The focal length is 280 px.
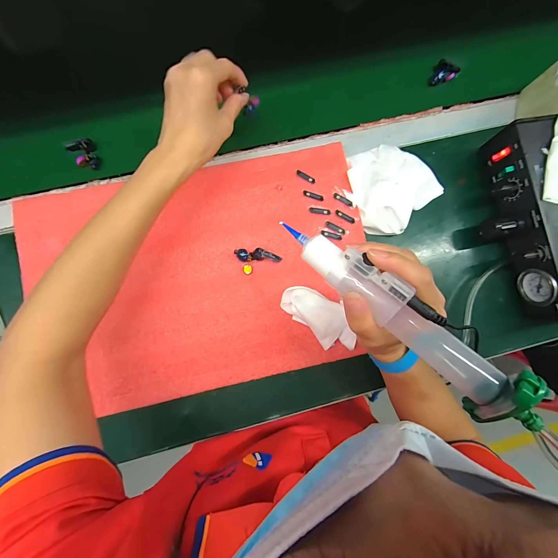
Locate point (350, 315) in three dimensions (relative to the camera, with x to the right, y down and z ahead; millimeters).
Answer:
(50, 25, 194)

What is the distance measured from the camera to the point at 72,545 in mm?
159

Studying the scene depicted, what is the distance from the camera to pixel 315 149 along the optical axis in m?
0.362

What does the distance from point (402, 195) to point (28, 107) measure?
28.77 inches

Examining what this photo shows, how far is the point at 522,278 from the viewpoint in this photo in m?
0.347

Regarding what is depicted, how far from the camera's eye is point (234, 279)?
33.9 centimetres

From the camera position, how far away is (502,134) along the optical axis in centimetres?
34.3

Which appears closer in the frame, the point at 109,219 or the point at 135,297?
the point at 109,219

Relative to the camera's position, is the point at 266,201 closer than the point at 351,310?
No

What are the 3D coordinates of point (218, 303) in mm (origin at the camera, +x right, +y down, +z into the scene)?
(-73, 29, 337)

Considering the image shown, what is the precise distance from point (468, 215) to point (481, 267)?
0.073 meters

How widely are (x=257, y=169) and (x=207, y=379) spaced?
26.3 cm

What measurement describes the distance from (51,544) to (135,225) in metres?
0.215

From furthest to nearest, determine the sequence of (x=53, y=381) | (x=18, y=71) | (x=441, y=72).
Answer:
1. (x=18, y=71)
2. (x=441, y=72)
3. (x=53, y=381)

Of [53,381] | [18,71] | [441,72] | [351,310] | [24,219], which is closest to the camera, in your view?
[351,310]

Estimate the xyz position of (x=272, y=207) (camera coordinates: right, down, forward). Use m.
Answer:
(-0.008, -0.090, 0.351)

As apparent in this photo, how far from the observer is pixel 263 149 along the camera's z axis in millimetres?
372

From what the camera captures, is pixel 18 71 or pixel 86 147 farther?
pixel 18 71

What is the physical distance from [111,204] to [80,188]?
151 millimetres

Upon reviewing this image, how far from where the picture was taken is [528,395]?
0.504 ft

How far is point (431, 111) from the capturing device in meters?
0.388

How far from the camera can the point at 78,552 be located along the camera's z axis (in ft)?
0.519

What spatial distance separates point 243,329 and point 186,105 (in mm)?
234
